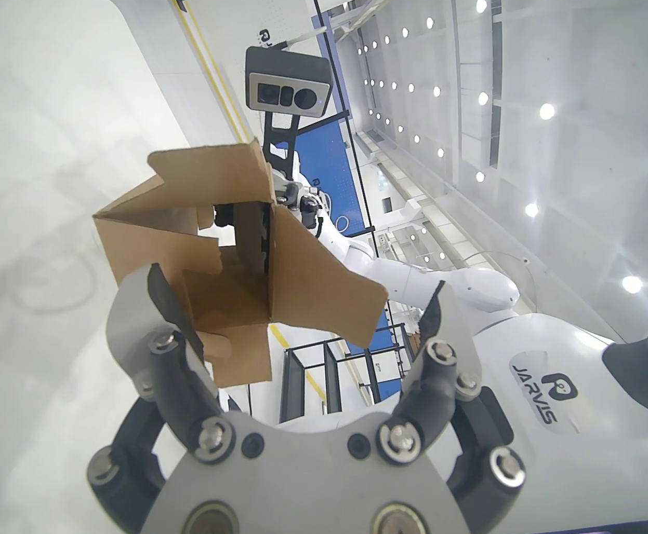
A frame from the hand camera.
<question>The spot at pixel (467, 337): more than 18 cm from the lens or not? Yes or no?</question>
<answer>No.</answer>
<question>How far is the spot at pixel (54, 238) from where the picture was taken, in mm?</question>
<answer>217 mm.</answer>
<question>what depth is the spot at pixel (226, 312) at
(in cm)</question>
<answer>15.2 cm.</answer>
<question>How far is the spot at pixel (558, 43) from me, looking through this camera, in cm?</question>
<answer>271.0 cm.</answer>
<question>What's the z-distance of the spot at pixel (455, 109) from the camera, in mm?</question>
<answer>4477 mm.</answer>
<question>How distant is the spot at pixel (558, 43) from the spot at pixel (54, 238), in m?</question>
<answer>4.725 m.</answer>
